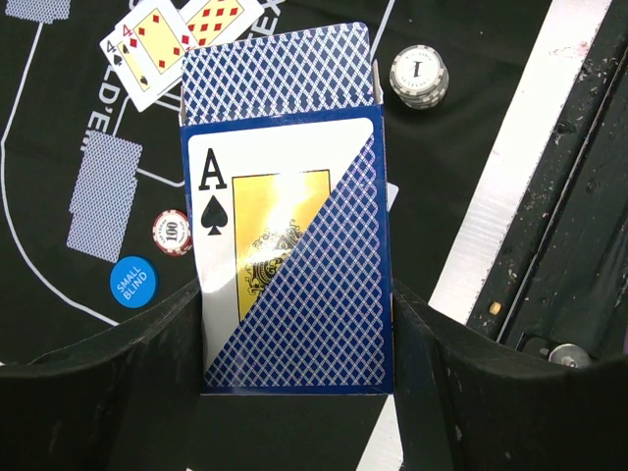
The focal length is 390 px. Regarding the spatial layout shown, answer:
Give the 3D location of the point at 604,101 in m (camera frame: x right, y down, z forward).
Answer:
(0.229, -0.110, 0.302)

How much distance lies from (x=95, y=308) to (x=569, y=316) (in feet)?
1.43

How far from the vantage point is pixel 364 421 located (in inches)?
13.25

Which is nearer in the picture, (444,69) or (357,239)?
(357,239)

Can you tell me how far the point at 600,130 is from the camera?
30.2 cm

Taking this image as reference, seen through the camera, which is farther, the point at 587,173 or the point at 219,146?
the point at 587,173

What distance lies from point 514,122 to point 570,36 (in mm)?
78

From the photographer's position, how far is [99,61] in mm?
385

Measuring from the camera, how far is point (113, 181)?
382mm

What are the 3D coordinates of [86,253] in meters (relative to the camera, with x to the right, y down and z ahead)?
(-0.234, 0.014, 0.389)

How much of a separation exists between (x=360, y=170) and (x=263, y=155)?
1.23 inches

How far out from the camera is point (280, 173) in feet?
0.40

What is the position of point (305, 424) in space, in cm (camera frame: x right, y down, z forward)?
(-1.0, 16.7, 34.7)

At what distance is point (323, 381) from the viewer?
0.12m

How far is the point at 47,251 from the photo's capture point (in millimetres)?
398

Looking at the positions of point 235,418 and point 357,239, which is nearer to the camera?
point 357,239

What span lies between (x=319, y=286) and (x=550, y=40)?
316 mm

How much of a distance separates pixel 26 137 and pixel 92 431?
1.494ft

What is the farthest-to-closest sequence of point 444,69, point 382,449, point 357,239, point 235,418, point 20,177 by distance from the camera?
point 20,177 → point 235,418 → point 382,449 → point 444,69 → point 357,239

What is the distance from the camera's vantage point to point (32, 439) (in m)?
0.05

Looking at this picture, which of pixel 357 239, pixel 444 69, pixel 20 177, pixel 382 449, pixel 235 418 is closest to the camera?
pixel 357 239

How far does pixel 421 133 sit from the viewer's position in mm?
325

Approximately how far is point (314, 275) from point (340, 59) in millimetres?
68
